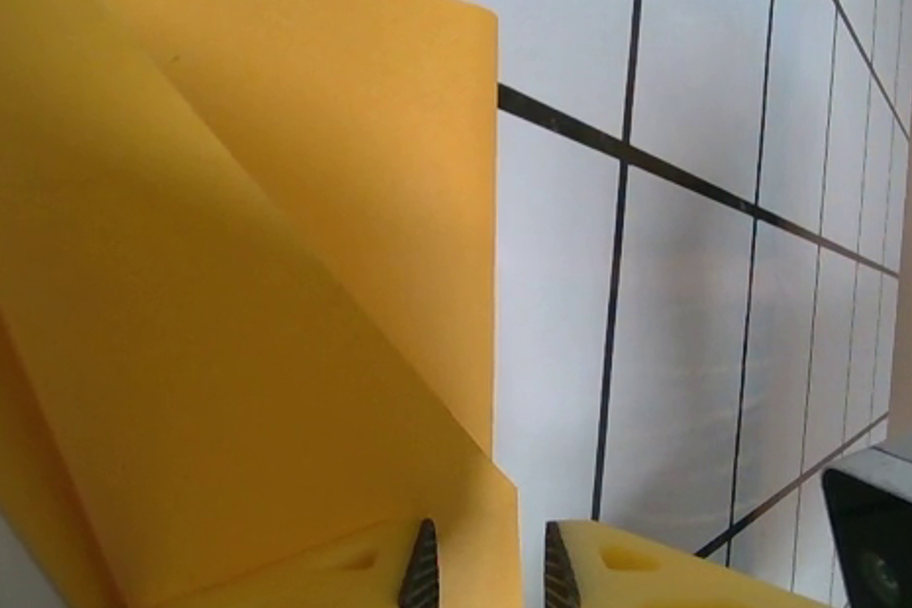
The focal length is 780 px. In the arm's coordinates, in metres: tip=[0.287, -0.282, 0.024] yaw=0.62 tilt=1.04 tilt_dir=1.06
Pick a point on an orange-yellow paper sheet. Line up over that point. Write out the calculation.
Orange-yellow paper sheet: at (175, 216)
Where the gripper would land: (447, 541)
Gap right in the image ≈ -0.033 m
Gap up in the image ≈ 0.041 m
Image right, in the arm's axes = (cos(yaw), sin(yaw)) = (cos(0.62), sin(0.62)) = (0.814, 0.581)
Image up, in the arm's axes = (-sin(yaw), cos(yaw)) = (-0.581, 0.814)
Move = gap right × image right + gap up × image up = -0.033 × (0.814, 0.581) + 0.041 × (-0.581, 0.814) = (-0.051, 0.014) m
Target = tip + move = (0.287, -0.282) + (-0.051, 0.014) = (0.236, -0.268) m
Distance to move = √((-0.051)² + 0.014²) = 0.053 m
Lined up before moving (within 0.02 m)? 0.053 ≥ 0.02, so no
